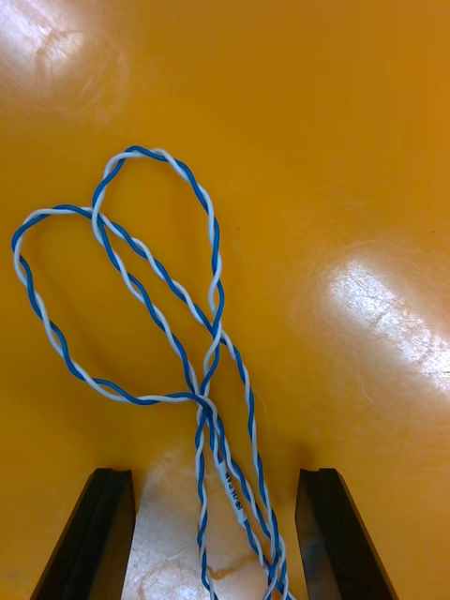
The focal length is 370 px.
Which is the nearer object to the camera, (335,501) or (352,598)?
(352,598)

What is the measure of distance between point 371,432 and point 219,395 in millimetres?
45

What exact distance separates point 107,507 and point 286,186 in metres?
0.086

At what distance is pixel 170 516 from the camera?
0.104m

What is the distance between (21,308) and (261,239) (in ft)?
0.200

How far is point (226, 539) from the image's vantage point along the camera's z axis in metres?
0.106

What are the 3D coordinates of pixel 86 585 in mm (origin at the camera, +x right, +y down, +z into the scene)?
(-24, 53, 68)

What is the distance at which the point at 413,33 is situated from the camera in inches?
3.31

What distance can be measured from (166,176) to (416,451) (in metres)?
0.102

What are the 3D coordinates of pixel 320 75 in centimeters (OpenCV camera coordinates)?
(2.4, -5.2, 8.4)

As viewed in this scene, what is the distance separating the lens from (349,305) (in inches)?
3.74

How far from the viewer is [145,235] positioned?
0.089 meters

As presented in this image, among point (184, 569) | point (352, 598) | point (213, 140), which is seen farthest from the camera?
point (184, 569)

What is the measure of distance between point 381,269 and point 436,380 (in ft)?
0.117

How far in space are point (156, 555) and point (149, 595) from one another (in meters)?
0.014

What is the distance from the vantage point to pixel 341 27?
0.272ft

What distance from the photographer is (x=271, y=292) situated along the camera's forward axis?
0.306 feet

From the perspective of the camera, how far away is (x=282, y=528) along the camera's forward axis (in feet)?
0.350

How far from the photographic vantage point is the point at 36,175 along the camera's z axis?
0.277 feet

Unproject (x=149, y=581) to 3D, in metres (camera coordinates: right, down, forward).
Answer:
(-0.020, 0.083, 0.107)

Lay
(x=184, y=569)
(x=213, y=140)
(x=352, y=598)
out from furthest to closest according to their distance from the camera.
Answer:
1. (x=184, y=569)
2. (x=213, y=140)
3. (x=352, y=598)

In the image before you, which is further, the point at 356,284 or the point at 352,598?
the point at 356,284
